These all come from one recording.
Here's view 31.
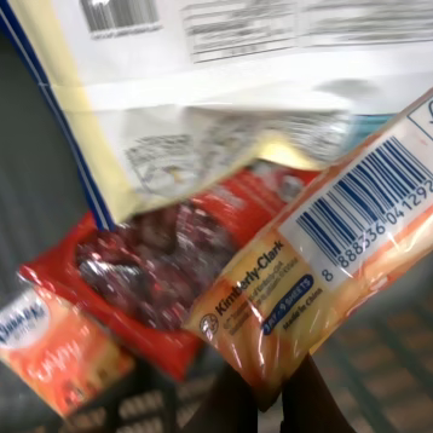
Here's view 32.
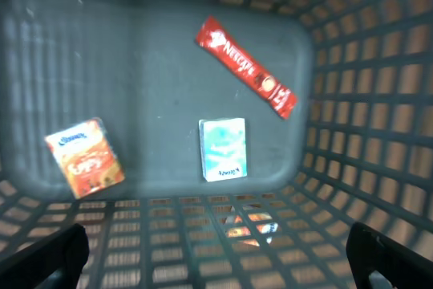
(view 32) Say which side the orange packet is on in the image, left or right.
left
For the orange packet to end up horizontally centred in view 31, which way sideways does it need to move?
right
